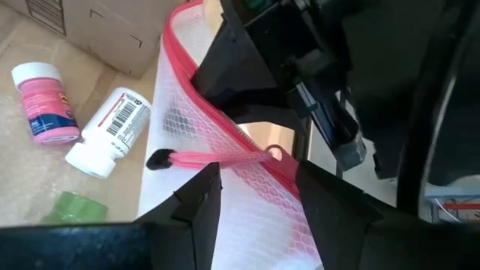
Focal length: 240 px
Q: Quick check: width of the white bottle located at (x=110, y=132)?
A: Around 4.7 cm across.
